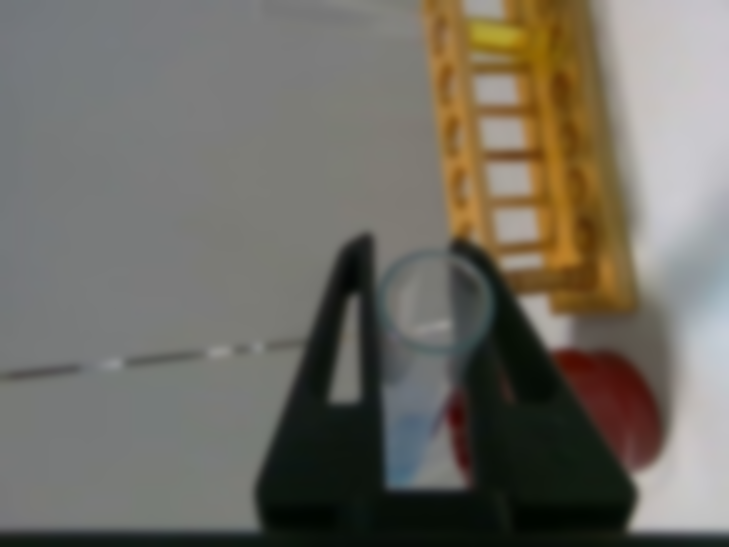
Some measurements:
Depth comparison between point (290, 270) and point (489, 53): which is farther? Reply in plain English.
Point (290, 270) is further.
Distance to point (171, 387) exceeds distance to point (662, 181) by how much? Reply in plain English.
Point (171, 387) is farther by 168mm.
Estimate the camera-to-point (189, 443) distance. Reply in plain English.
It's about 405mm away.
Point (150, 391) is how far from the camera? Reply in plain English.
Maybe 402mm.
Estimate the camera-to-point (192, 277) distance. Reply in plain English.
About 419mm from the camera.
